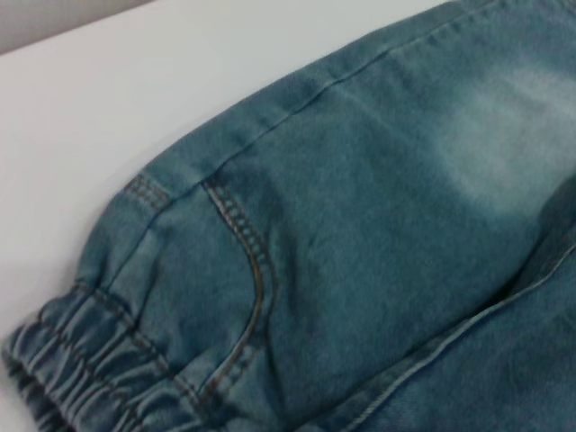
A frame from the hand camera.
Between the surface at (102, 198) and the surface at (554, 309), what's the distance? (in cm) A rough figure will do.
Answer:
about 25 cm
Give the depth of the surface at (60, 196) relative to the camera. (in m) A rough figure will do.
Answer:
about 0.27 m
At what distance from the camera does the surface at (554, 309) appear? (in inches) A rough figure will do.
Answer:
about 12 in
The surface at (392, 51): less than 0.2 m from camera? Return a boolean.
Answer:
false
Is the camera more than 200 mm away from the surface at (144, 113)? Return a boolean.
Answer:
true
